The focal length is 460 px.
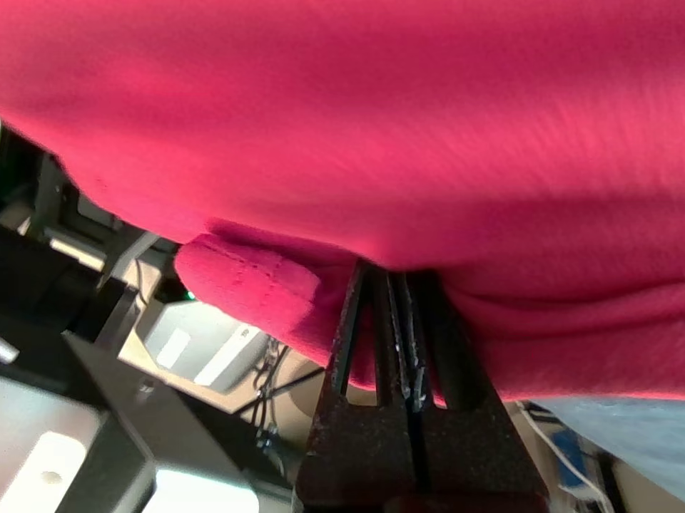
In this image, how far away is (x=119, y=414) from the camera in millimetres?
210

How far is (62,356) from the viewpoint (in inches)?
8.67

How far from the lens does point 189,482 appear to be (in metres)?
0.208

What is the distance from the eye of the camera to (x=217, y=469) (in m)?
0.219

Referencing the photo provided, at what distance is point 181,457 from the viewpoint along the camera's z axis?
0.212 meters

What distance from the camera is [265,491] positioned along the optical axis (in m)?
0.226

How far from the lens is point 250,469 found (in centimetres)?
23.0

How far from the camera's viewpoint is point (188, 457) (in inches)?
8.45
